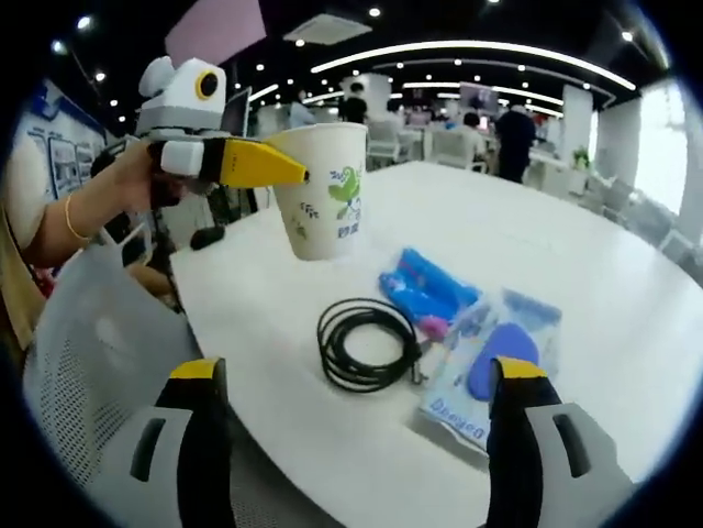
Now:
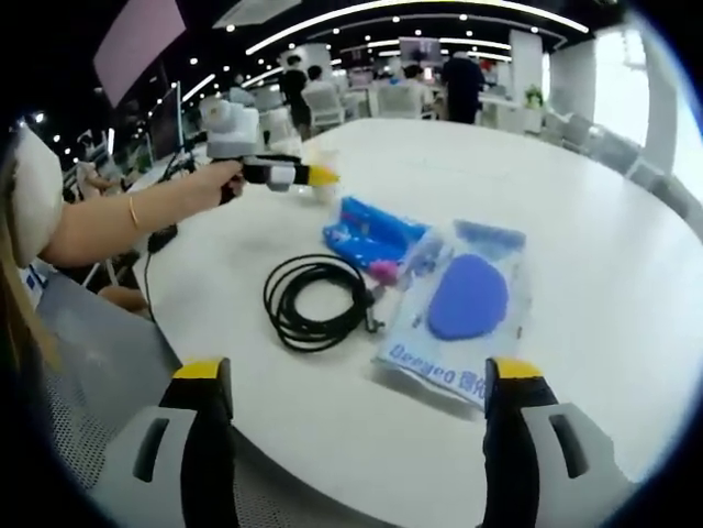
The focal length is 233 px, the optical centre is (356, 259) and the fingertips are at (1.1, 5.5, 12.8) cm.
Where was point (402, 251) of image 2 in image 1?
[453, 311]
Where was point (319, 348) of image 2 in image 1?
[363, 390]
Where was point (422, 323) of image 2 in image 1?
[462, 383]
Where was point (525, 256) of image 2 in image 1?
[559, 331]
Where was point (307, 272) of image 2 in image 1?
[360, 314]
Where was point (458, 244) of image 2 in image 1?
[503, 312]
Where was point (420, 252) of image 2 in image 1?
[469, 316]
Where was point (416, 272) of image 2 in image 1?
[463, 333]
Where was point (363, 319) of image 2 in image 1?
[409, 370]
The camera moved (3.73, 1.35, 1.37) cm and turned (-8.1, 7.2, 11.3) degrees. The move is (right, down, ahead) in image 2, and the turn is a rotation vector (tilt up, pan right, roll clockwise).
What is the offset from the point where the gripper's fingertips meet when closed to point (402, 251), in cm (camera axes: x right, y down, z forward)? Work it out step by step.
In image 1: (453, 311)
Lens distortion: too large to triangulate
Depth by eye ≈ 26.2 cm
Right of the camera ≈ 5.3 cm
Down from the camera ≈ -1.0 cm
From the fingertips = (right, down, depth) - fingertips = (5.3, -1.0, 26.2) - (1.1, 5.5, 12.8) = (4.2, -6.5, 13.4) cm
Between the fingers? no
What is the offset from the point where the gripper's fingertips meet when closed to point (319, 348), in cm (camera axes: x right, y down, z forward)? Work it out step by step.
In image 1: (363, 390)
Lens distortion: too large to triangulate
Depth by eye ≈ 19.4 cm
Right of the camera ≈ -3.3 cm
Down from the camera ≈ 7.8 cm
From the fingertips = (right, down, depth) - fingertips = (-3.3, 7.8, 19.4) - (1.1, 5.5, 12.8) = (-4.4, 2.3, 6.6) cm
Between the fingers? no
